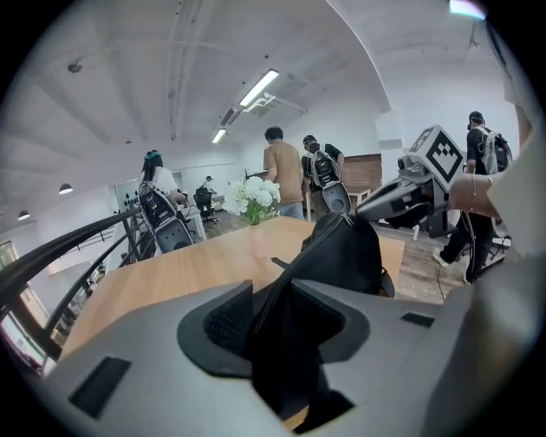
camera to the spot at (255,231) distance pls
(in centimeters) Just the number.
45.7
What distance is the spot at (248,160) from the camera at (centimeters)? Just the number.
502.4
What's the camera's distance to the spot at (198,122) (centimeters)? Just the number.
354.8
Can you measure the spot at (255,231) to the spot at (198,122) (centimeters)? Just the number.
519.7
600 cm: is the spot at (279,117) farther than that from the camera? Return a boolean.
false
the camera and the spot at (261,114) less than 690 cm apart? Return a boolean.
true
